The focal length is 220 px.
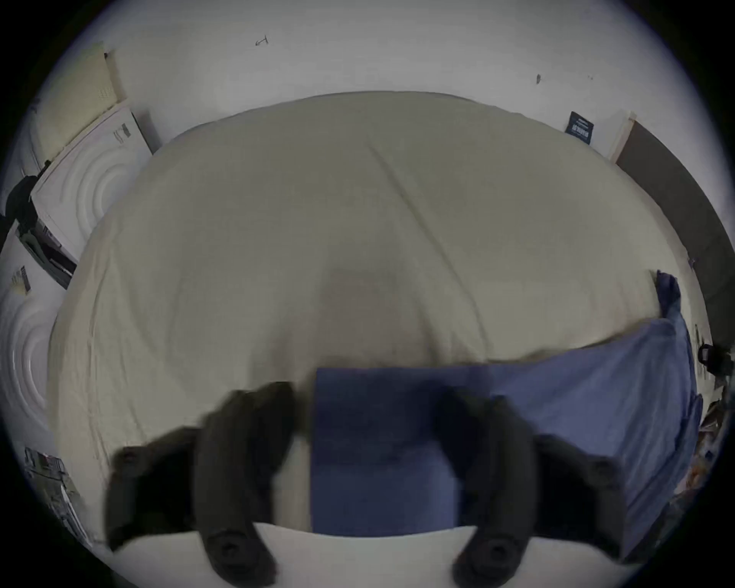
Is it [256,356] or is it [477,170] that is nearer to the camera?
[256,356]

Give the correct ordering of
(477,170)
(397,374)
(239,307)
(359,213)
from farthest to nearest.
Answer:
(477,170), (359,213), (239,307), (397,374)

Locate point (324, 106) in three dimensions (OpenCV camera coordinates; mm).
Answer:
(-108, -468, 397)

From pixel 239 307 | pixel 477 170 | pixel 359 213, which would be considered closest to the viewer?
pixel 239 307

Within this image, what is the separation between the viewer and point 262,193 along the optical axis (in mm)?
198

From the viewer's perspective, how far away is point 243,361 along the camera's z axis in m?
0.119

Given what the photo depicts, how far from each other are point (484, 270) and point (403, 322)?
7.3 cm

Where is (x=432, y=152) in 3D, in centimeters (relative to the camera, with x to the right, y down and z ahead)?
(8.1, -18.0, 22.8)

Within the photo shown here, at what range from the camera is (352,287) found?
0.139 metres

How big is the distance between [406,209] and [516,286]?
10.7 cm

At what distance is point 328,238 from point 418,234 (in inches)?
2.70

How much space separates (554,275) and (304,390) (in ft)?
0.682

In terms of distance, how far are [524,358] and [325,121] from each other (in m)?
0.450

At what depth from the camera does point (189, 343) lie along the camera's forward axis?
124mm

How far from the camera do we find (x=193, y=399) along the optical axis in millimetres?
106

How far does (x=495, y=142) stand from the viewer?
267 millimetres

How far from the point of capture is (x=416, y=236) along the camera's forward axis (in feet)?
0.515

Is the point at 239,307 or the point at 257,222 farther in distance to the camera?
the point at 257,222

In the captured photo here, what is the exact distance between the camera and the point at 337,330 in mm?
126

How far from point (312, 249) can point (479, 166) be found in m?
0.225

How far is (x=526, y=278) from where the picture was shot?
5.42 inches

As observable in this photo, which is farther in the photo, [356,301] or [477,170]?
[477,170]

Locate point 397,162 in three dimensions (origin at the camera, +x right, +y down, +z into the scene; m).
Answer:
(0.033, -0.148, 0.213)
